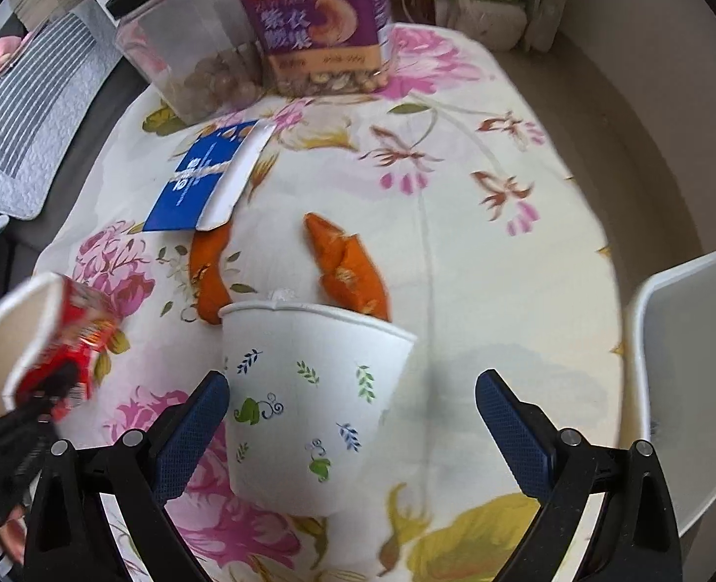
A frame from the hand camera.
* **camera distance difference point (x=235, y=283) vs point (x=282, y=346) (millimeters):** 64
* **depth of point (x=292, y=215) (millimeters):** 175
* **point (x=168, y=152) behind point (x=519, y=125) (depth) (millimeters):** 40
